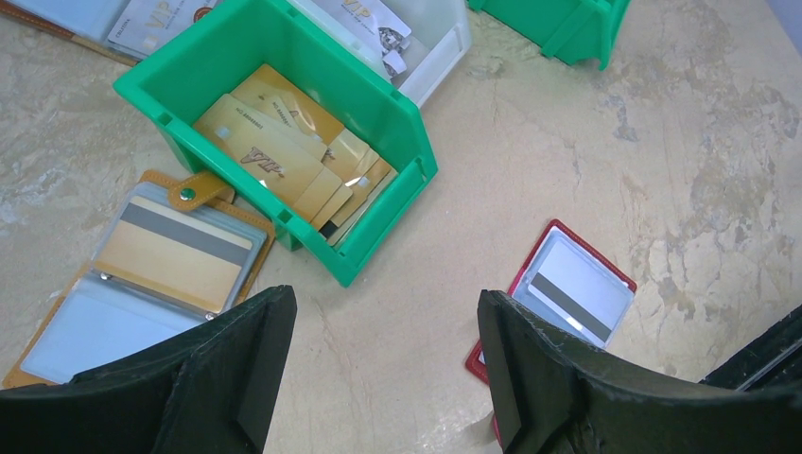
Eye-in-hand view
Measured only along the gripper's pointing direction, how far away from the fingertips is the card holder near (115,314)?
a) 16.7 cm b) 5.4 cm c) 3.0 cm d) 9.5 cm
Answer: b
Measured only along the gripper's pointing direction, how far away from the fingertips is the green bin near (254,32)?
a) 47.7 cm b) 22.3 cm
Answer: b
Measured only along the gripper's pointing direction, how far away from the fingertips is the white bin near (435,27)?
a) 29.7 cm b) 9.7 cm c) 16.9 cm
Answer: a
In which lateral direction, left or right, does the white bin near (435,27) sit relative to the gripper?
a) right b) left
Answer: a
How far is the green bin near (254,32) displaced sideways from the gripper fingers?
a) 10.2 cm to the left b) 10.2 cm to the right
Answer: a
